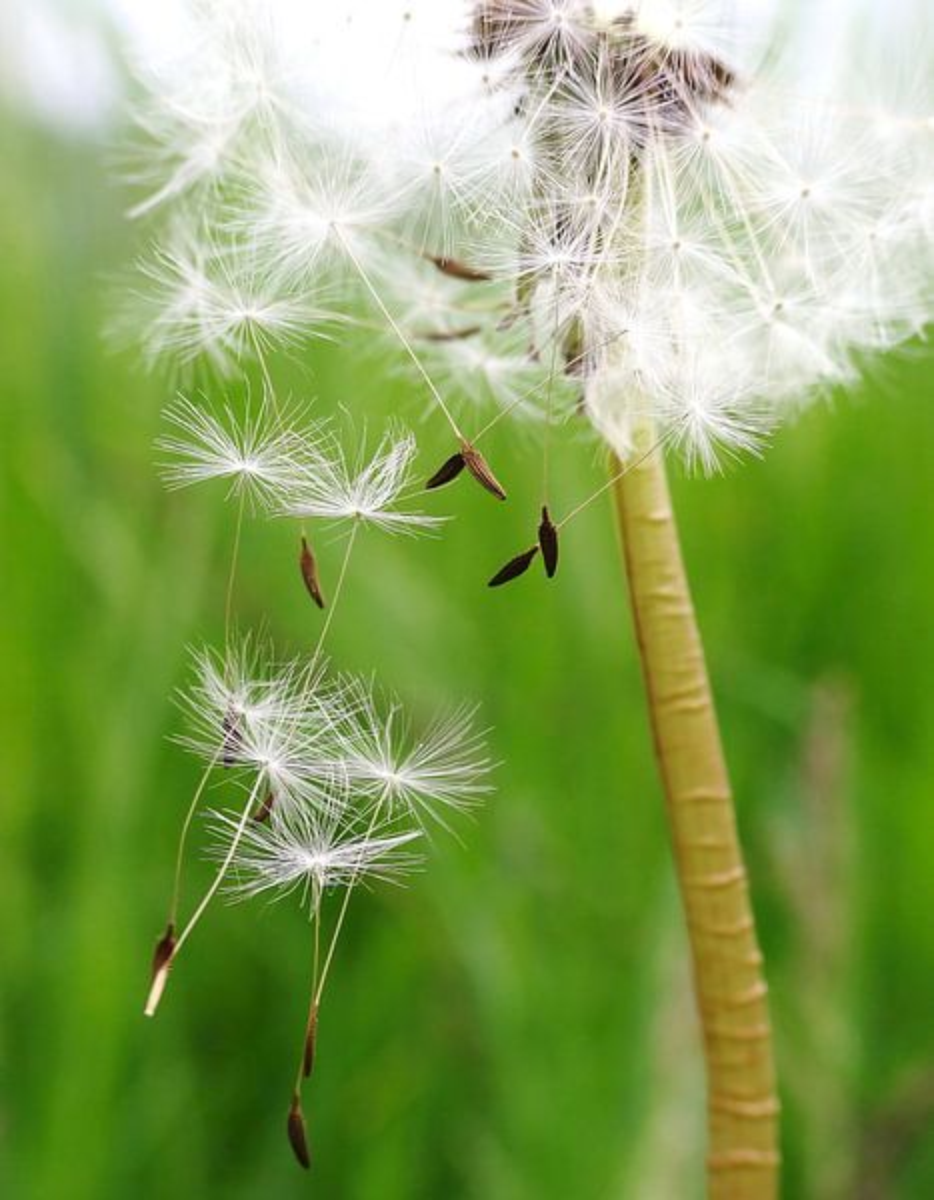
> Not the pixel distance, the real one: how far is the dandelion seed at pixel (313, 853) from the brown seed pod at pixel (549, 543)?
Around 0.8 in.
